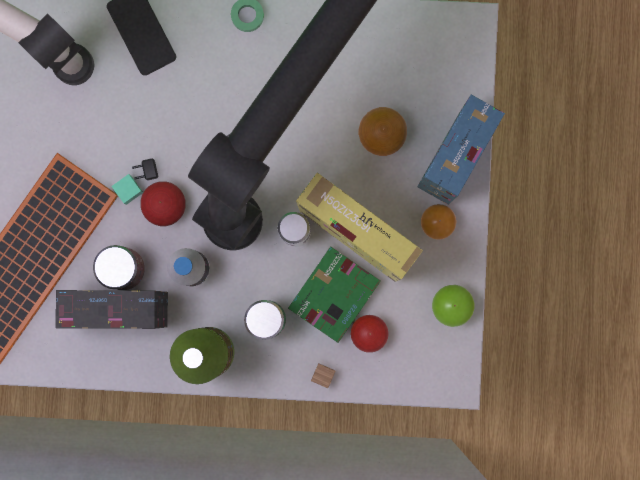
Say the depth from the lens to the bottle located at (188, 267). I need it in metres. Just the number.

2.51

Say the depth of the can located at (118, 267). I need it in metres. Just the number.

2.57

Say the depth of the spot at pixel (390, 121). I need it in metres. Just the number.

2.61

